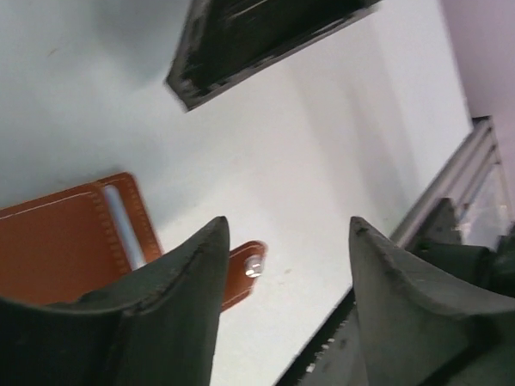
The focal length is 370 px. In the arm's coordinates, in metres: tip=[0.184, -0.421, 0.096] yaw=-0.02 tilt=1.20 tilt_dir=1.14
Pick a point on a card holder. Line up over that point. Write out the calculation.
Card holder: pixel (29, 248)
Spot straight below the gripper: (186, 227)
Error right in the image ≈ -0.073 m
Error up in the image ≈ -0.008 m
Image right, in the arm's axes = (cos(yaw), sin(yaw)) = (cos(-0.02), sin(-0.02)) = (1.000, -0.020)
Image up, in the arm's axes = (-sin(yaw), cos(yaw)) = (0.020, 1.000)
Move = error right × image right + error up × image up = -0.073 × (1.000, -0.020) + (-0.008) × (0.020, 1.000) = (-0.073, -0.007) m
Goal = tip + move = (0.184, -0.421) + (-0.073, -0.007) = (0.111, -0.428) m
Length of the move = √((-0.073)² + (-0.007)²) = 0.073 m
Lined up before the move (within 0.02 m)? 0.073 ≥ 0.02, so no
